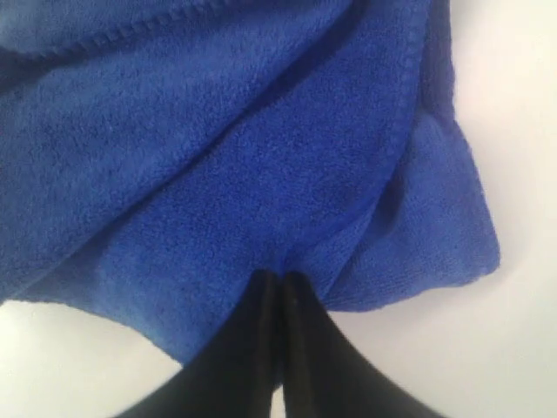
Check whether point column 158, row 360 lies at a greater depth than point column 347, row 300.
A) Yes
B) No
A
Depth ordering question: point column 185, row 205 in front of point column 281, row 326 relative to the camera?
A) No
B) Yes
A
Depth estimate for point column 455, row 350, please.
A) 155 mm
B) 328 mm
A
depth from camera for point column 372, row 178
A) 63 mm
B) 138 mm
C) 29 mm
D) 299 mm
B
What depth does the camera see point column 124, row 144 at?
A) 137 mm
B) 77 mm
A
